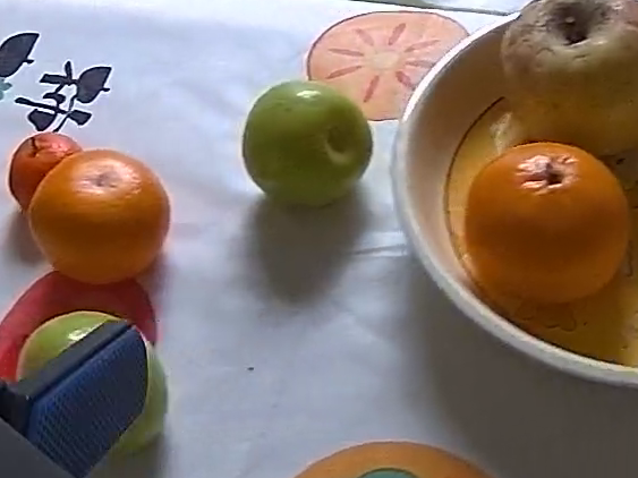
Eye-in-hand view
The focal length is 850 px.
A gripper closing on the green apple located at (308, 143) needs an opening of about 0.052 m.
The fruit-print cloth located at (346, 418) has a depth from the camera of 0.294 m.
